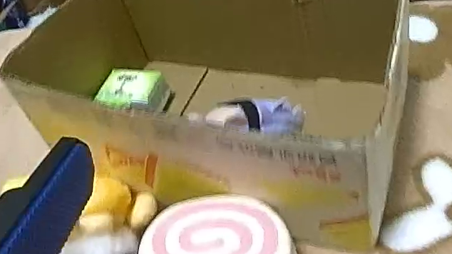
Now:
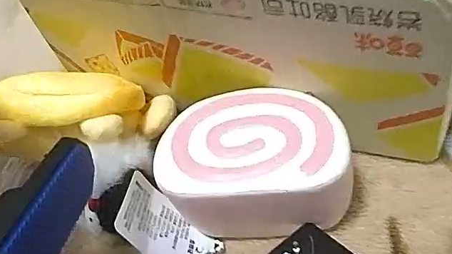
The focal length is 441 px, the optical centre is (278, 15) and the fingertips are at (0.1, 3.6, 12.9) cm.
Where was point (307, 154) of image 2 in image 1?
[256, 252]
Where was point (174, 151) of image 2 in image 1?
[154, 245]
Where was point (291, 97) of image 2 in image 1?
[246, 205]
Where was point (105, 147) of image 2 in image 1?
[100, 238]
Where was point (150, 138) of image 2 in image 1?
[135, 231]
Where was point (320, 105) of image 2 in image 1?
[269, 212]
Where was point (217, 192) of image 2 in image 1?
out of view
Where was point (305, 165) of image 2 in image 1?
out of view
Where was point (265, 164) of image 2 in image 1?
out of view
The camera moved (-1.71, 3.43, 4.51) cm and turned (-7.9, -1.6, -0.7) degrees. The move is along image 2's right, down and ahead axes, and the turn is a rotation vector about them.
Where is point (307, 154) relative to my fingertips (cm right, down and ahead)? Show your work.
Match in image 1: (256, 252)
Lens distortion: too large to triangulate
Depth by eye ≈ 16.2 cm
Right of the camera ≈ 1.1 cm
Down from the camera ≈ 5.3 cm
Offset = (right, down, depth) - fingertips = (1.1, 5.3, 16.2) - (0.1, 3.6, 12.9) = (1.0, 1.7, 3.3) cm
Would the fingertips close on that exact spot? no
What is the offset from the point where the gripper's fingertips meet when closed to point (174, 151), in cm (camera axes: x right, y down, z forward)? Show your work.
Match in image 1: (154, 245)
Lens distortion: too large to triangulate
Depth by eye ≈ 17.1 cm
Right of the camera ≈ -4.3 cm
Down from the camera ≈ 5.6 cm
Offset = (right, down, depth) - fingertips = (-4.3, 5.6, 17.1) - (0.1, 3.6, 12.9) = (-4.4, 2.0, 4.2) cm
Would the fingertips close on that exact spot? no
